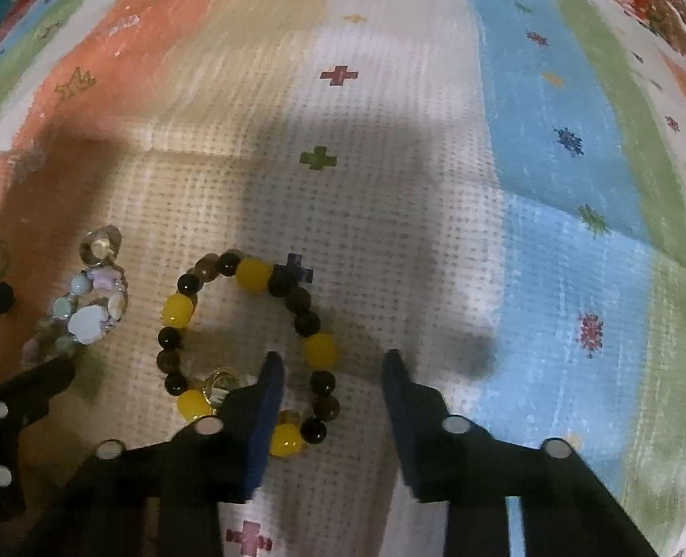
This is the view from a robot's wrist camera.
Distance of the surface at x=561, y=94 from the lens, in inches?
6.8 inches

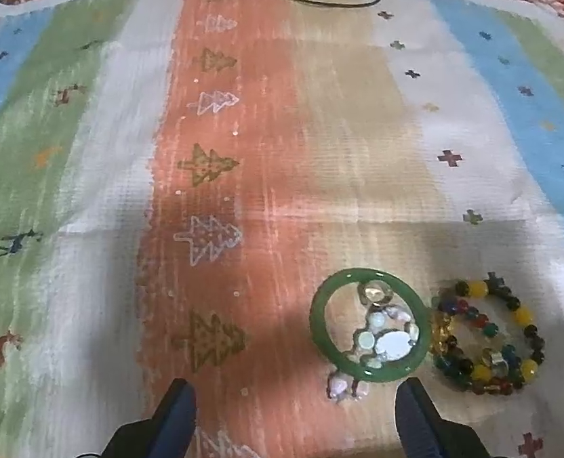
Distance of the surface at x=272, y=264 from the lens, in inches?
10.1 inches

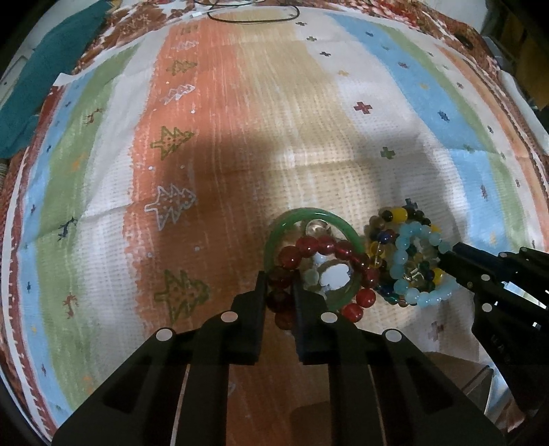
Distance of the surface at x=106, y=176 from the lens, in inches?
5.8 inches

